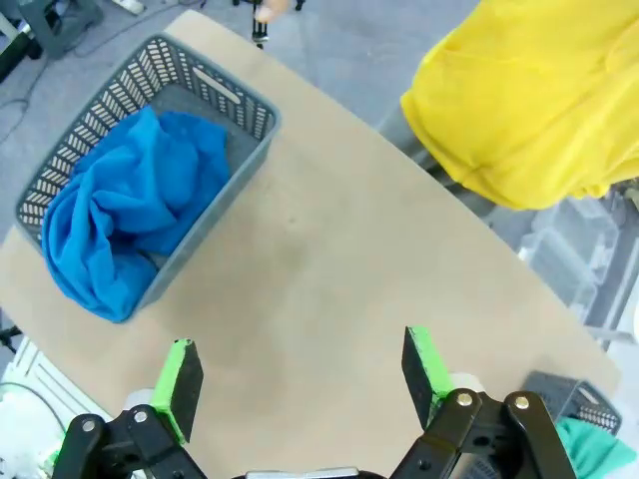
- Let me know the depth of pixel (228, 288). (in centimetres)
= 49.4
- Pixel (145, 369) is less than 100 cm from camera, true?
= Yes.
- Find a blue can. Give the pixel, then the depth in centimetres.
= Not visible.
